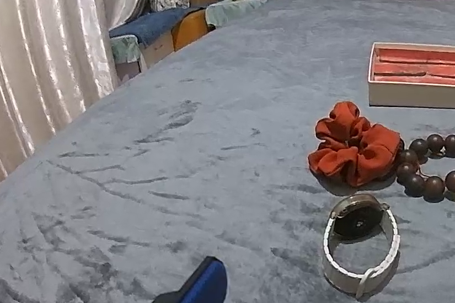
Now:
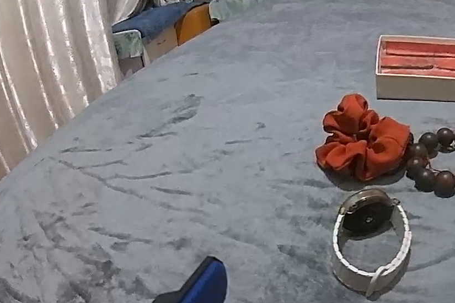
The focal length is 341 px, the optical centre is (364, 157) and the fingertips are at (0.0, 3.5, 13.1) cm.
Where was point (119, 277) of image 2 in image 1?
[118, 279]
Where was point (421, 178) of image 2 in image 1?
[410, 184]
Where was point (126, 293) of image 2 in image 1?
[124, 294]
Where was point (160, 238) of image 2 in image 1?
[159, 241]
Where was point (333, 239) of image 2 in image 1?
[324, 242]
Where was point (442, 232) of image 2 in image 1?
[430, 236]
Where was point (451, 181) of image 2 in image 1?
[440, 186]
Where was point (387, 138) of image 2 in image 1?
[378, 145]
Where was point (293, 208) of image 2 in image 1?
[286, 212]
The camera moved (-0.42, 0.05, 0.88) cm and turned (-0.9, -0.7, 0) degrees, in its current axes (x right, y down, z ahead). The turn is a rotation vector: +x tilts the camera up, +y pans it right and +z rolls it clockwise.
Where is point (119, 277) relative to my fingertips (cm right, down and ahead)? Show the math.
Same point in image 1: (118, 279)
Lens distortion: too large to triangulate
Depth ≈ 19.9 cm
Right of the camera ≈ -18.8 cm
Down from the camera ≈ 9.2 cm
From the fingertips = (right, down, depth) - fingertips = (-18.8, 9.2, 19.9) - (0.0, 3.5, 13.1) = (-18.8, 5.7, 6.8) cm
If I closed now, would that point be between the fingertips? no
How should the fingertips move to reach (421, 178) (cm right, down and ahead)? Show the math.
Same point in image 1: (410, 184)
Lens distortion: small
Without the rotation = (410, 184) rotated by (0.9, 0.7, 0) degrees = (414, 179)
Disparity in x = 414 - 421 = -7 px, too small to triangulate
Depth ≈ 30.1 cm
Right of the camera = (x - centre x) * depth / focal length = (421 - 364) * 30.1 / 341 = 5.0 cm
Down from the camera = (y - centre y) * depth / focal length = (178 - 157) * 30.1 / 341 = 1.9 cm
From the fingertips = (right, down, depth) - fingertips = (5.0, 1.9, 30.1) - (0.0, 3.5, 13.1) = (5.0, -1.6, 17.0) cm
If I closed now, would that point be between the fingertips? no
